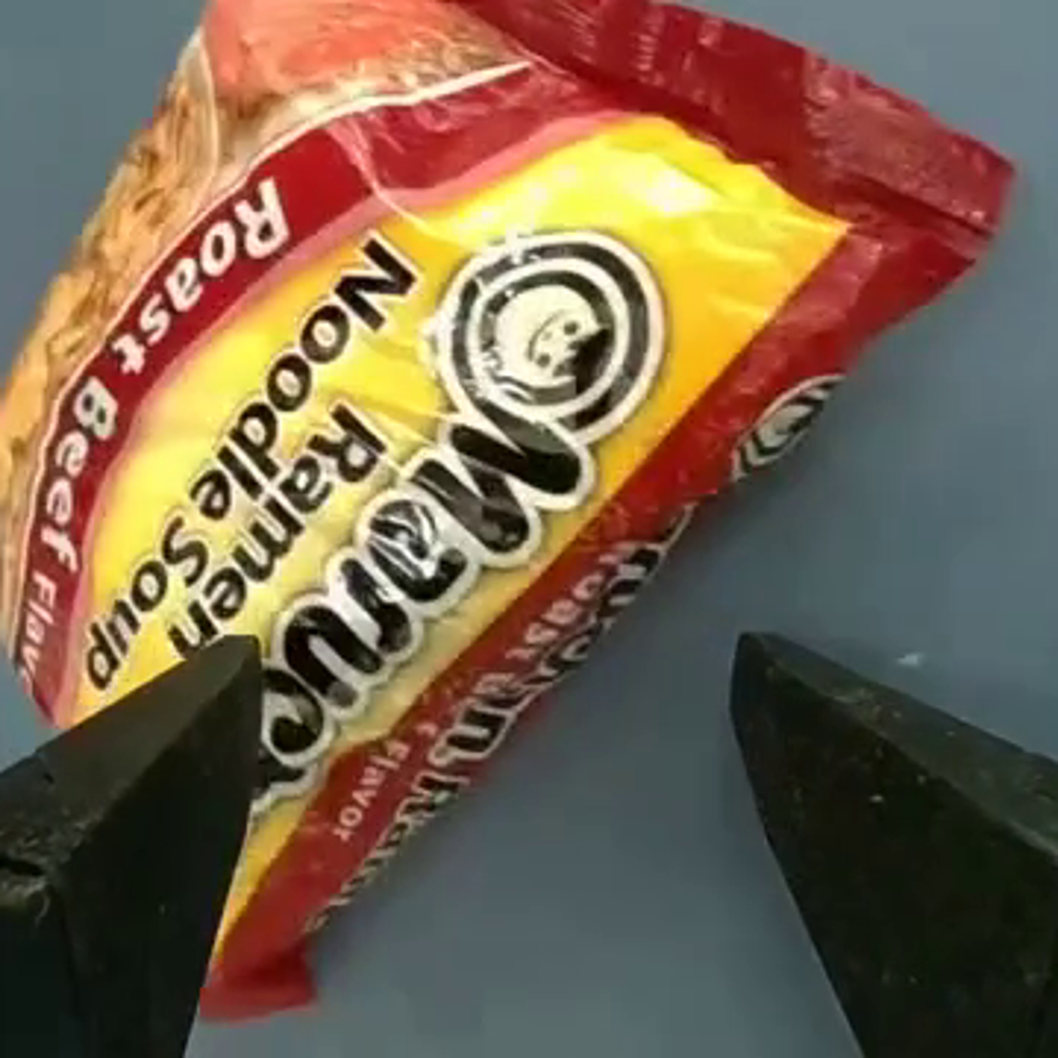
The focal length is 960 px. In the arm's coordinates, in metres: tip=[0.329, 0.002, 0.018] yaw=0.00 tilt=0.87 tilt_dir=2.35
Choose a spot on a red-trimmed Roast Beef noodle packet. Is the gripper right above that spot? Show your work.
Red-trimmed Roast Beef noodle packet: pixel (436, 412)
Where the gripper would land: (554, 686)
Offset right in the image ≈ -0.003 m
Offset up in the image ≈ 0.030 m
Image right, in the arm's axes = (cos(yaw), sin(yaw)) = (cos(0.00), sin(0.00)) = (1.000, 0.000)
Image up, in the arm's axes = (-sin(yaw), cos(yaw)) = (0.000, 1.000)
Move = offset right × image right + offset up × image up = -0.003 × (1.000, 0.000) + 0.030 × (0.000, 1.000) = (-0.003, 0.030) m
Target = tip + move = (0.329, 0.002) + (-0.003, 0.030) = (0.326, 0.032) m
Length of the move = √((-0.003)² + 0.030²) = 0.030 m
Lined up (within 0.02 m)? 0.030 ≥ 0.02, so no
